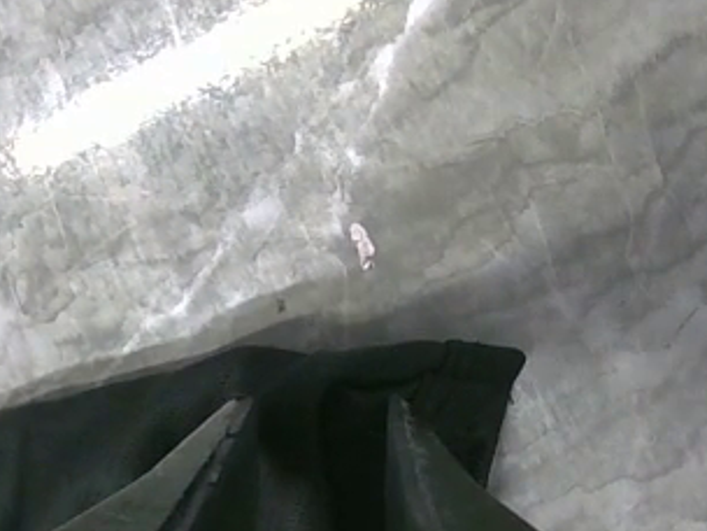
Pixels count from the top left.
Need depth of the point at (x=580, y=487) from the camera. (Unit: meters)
Depth: 0.170 m.
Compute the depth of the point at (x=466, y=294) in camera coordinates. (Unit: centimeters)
16.4 cm or so.
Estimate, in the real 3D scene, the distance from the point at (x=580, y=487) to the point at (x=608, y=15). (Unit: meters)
I get 0.085 m.
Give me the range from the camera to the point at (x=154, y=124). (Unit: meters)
Its depth is about 0.171 m.
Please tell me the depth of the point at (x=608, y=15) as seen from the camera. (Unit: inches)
The depth is 5.6 in.
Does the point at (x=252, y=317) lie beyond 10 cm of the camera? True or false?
True
